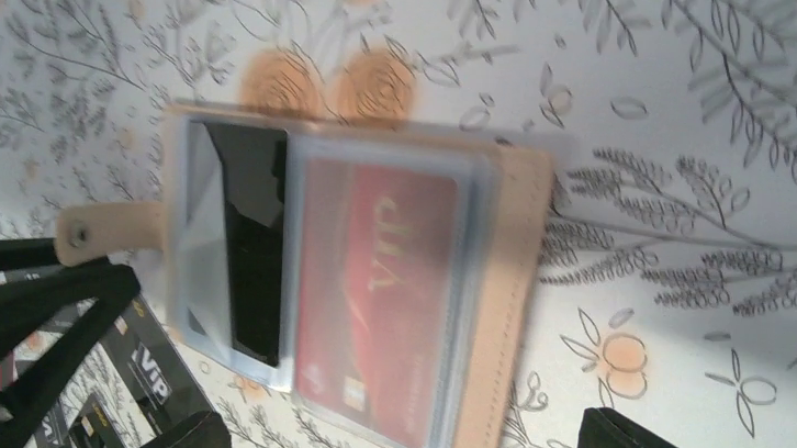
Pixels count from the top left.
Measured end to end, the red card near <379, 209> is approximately 8.4 cm.
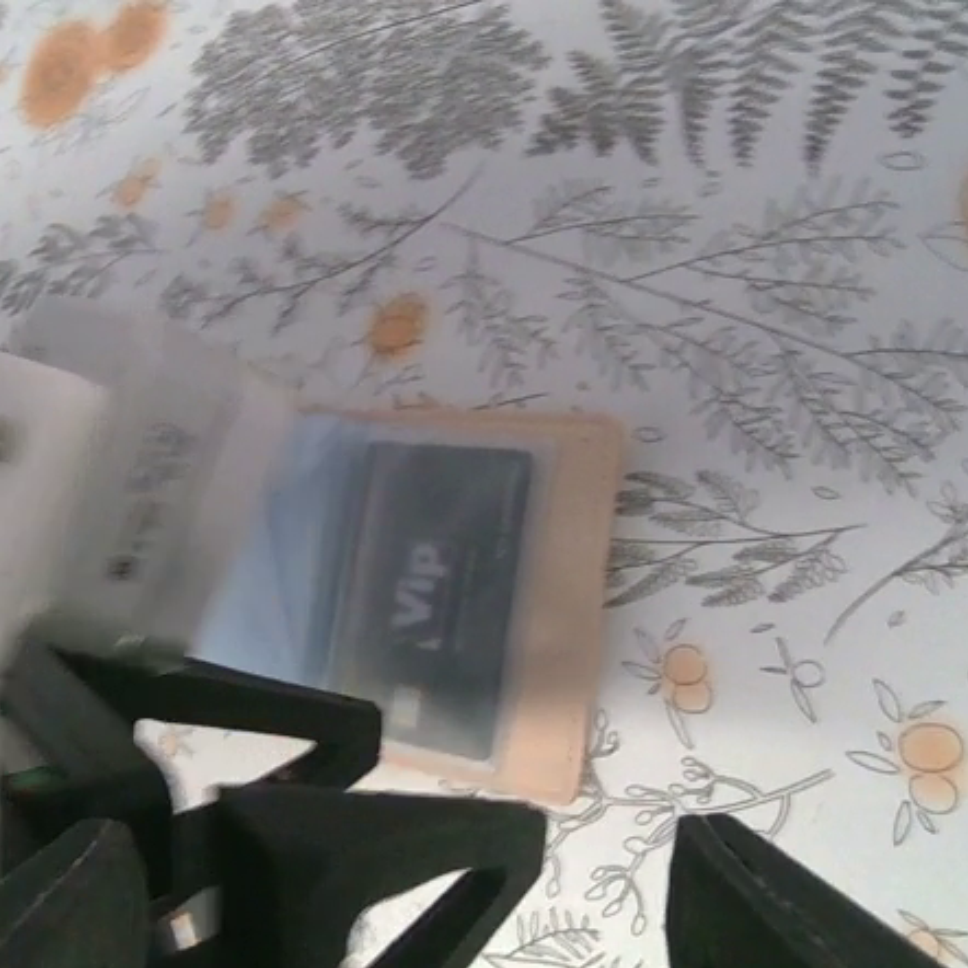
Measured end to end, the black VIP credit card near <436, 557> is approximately 8.8 cm.
